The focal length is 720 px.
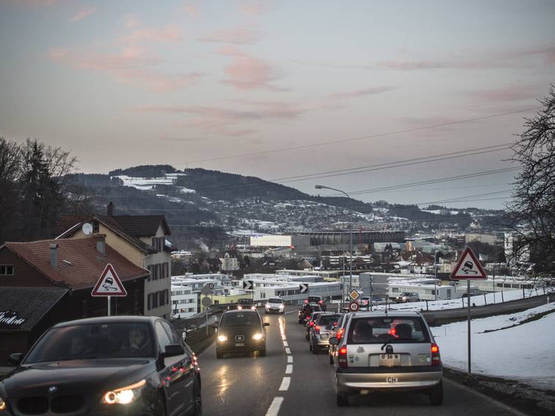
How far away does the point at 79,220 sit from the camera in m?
63.4

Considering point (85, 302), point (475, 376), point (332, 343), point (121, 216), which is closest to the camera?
point (475, 376)

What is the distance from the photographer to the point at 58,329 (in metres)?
9.26

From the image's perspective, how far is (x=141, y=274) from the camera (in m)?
58.4

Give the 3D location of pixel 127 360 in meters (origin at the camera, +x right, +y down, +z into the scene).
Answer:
(-1.78, 1.80, 8.58)

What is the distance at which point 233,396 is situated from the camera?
13.9m

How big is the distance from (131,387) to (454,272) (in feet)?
36.9

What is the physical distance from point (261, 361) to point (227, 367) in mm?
2615

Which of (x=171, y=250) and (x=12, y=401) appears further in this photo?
(x=171, y=250)

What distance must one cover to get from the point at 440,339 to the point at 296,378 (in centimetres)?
2715

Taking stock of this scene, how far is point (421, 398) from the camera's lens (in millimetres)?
13548

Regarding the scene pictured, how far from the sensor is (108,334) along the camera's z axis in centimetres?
910

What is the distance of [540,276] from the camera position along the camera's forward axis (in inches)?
910

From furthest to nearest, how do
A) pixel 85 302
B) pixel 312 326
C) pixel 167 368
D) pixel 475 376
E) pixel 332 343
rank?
pixel 85 302 > pixel 312 326 > pixel 332 343 > pixel 475 376 > pixel 167 368

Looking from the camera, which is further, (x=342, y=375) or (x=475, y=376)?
(x=475, y=376)

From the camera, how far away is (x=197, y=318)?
79.5m

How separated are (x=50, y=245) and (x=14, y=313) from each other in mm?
6413

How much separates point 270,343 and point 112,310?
16.9m

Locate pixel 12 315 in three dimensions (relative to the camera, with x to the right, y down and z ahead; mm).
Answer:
(-15023, 6094, 41340)

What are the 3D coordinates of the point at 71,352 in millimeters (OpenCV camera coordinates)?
(-2524, 1766, 8890)

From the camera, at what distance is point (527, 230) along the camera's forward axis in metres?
24.6

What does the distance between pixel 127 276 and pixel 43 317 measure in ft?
43.9

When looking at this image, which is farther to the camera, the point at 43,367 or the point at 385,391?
the point at 385,391
